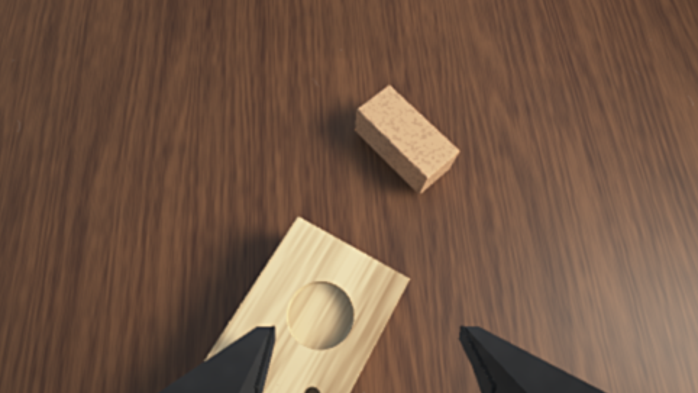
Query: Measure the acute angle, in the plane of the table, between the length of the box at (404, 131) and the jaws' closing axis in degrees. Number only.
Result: 49
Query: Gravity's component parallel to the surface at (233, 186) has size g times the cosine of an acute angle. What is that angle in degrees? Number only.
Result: 90
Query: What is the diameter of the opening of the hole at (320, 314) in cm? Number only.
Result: 4.5
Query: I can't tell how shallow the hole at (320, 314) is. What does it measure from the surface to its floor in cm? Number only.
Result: 0.9
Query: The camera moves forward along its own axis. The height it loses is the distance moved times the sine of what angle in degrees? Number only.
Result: 68
